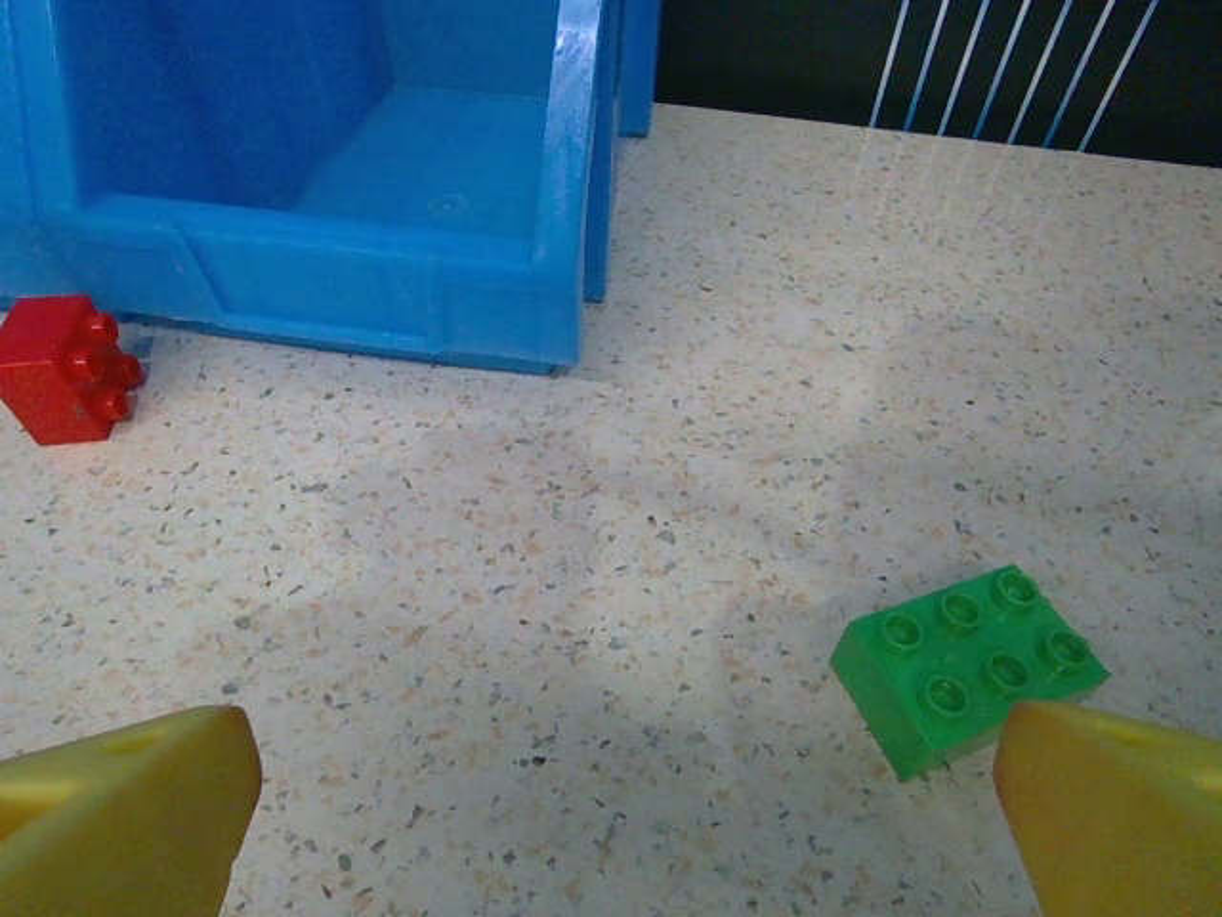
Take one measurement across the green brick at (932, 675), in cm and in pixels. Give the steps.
Real span ~ 5.1 cm
Endpoints: (860, 711), (1059, 614)
Span in pixels = sqrt((1059 - 860)**2 + (711 - 614)**2) = 221 px
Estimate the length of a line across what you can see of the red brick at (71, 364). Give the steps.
Real span ~ 4.3 cm
Endpoints: (71, 297), (71, 442)
Span in pixels = 442 - 297 = 145 px
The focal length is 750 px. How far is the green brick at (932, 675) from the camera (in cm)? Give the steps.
Depth = focal length * real span / span in pixels = 750 * 5.1 / 221 = 17.3 cm
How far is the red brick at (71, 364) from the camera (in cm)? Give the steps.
Depth = focal length * real span / span in pixels = 750 * 4.3 / 145 = 22.2 cm
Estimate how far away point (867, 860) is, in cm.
15.4
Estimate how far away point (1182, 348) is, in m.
0.270
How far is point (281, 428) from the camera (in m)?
0.229
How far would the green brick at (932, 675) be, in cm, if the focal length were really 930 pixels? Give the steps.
Depth = focal length * real span / span in pixels = 930 * 5.1 / 221 = 21.5 cm
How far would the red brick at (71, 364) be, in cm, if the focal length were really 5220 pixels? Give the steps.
Depth = focal length * real span / span in pixels = 5220 * 4.3 / 145 = 154.8 cm
